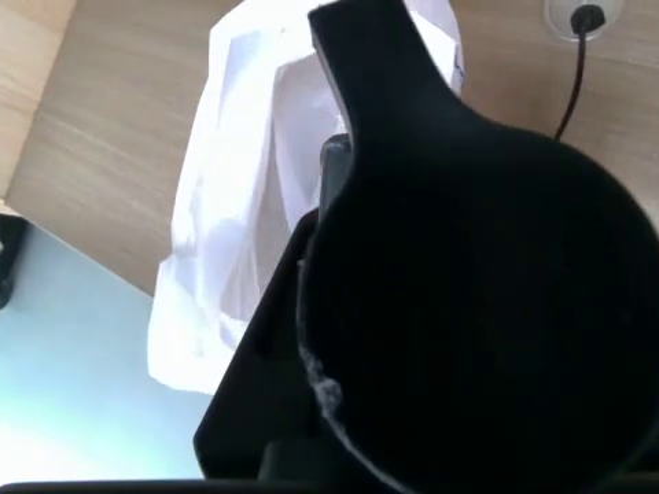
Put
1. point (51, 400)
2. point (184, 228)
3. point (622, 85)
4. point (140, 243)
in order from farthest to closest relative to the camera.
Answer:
point (51, 400) → point (140, 243) → point (184, 228) → point (622, 85)

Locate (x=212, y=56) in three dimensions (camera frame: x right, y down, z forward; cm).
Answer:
(-9.2, -15.0, 35.7)

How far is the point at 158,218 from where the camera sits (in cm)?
49.8

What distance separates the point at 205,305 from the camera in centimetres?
40.8

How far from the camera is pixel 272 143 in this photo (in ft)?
1.41

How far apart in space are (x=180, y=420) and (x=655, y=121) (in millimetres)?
1411

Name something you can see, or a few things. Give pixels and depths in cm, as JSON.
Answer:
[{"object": "white shopping bag", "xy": [232, 247], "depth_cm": 42.6}]

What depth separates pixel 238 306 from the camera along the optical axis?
430mm

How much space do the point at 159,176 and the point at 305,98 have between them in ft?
0.64

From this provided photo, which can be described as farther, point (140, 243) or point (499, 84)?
point (140, 243)

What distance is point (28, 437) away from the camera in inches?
63.07

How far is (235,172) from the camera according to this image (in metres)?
0.40

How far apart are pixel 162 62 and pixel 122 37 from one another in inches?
3.12

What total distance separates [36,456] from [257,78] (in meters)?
1.74

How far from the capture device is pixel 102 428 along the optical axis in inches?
58.33

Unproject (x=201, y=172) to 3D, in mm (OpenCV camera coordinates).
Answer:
(-108, -64, 387)

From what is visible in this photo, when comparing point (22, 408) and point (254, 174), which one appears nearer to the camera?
point (254, 174)

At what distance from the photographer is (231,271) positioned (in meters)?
0.43
